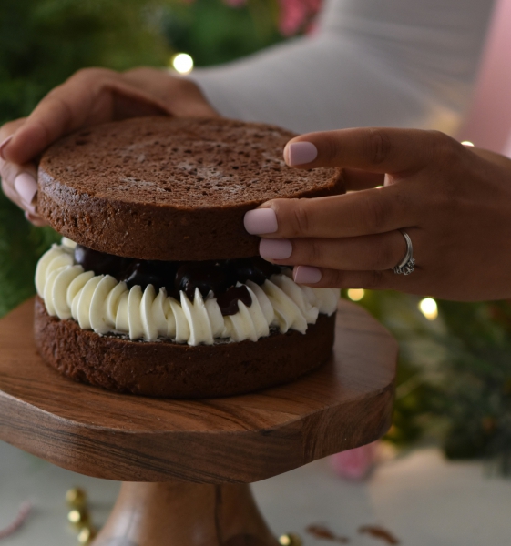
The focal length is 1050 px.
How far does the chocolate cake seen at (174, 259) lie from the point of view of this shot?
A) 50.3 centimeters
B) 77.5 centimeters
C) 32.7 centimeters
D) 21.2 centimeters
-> A)
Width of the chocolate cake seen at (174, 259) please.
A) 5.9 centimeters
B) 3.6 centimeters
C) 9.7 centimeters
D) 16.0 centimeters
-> D)
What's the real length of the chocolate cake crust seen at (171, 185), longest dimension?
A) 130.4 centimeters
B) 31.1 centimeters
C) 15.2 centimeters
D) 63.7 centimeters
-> C)
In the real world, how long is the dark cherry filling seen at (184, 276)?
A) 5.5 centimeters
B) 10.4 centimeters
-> B)
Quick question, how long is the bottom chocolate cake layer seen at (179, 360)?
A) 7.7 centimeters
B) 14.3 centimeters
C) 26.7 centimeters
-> B)
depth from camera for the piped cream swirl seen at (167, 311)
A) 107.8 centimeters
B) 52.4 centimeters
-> B)
